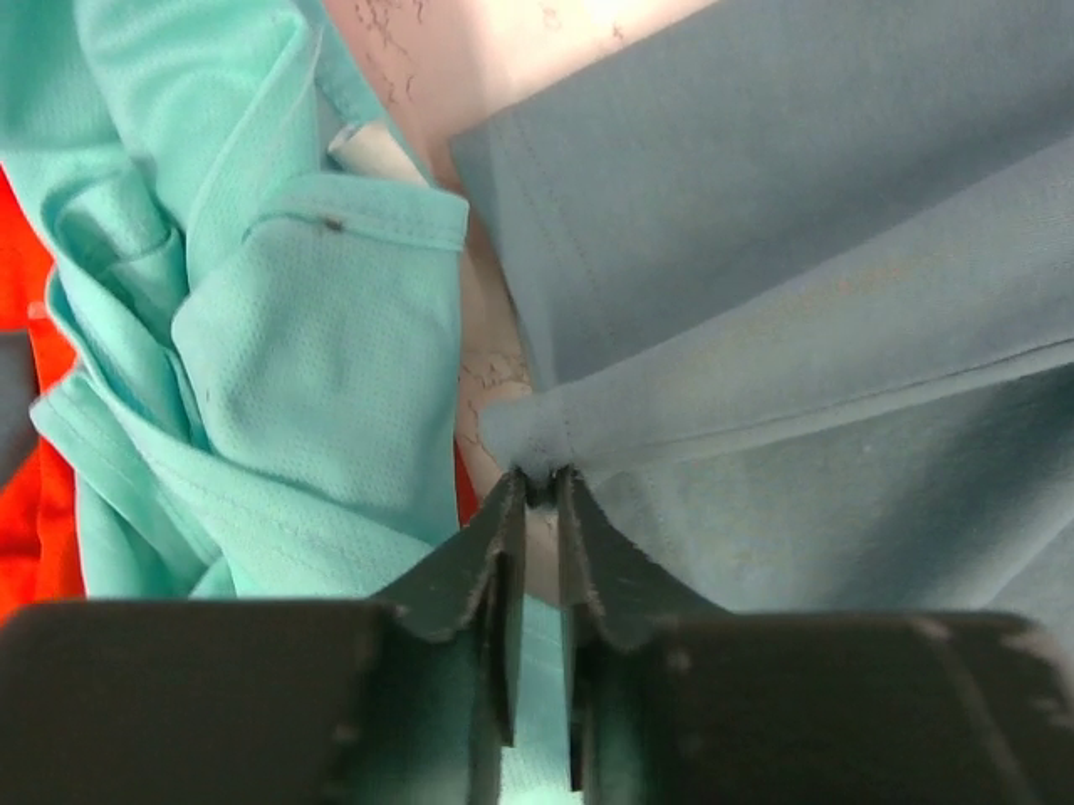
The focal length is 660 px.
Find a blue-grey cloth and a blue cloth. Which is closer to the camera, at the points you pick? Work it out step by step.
Blue-grey cloth: pixel (781, 227), depth ≈ 17.7 cm
Blue cloth: pixel (252, 418), depth ≈ 13.3 cm
Compare the depths: 13.3 < 17.7
Closer: blue cloth
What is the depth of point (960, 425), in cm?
17.5
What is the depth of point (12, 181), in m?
0.174
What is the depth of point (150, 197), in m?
0.152
